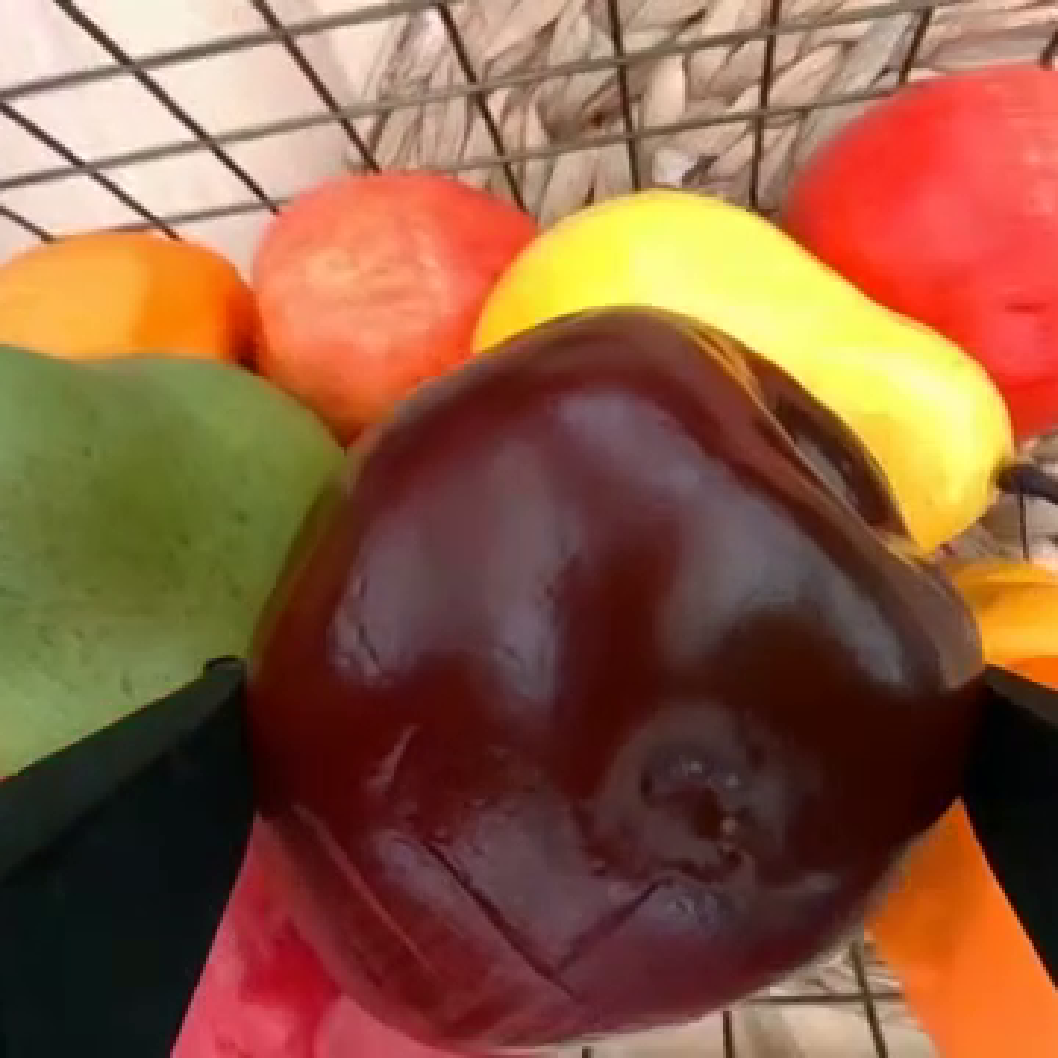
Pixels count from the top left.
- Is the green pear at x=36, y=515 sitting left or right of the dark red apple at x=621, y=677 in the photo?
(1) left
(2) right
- 1
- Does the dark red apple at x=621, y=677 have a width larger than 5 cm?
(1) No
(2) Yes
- 2
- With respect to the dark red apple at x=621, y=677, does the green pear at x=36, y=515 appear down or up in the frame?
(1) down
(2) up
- 2
